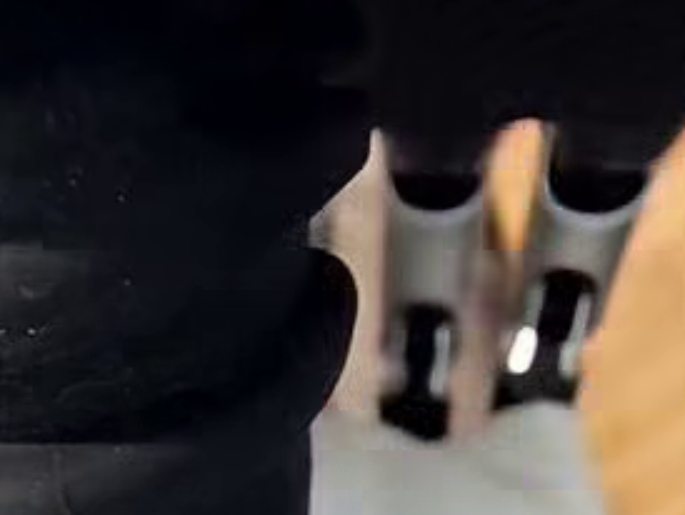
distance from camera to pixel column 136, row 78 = 5 cm
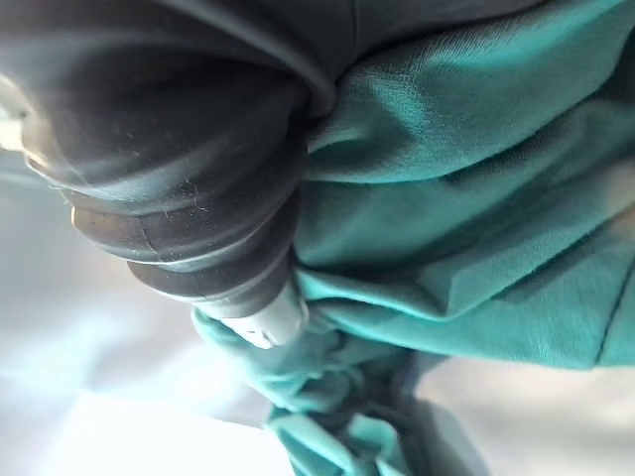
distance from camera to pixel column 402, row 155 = 6 cm
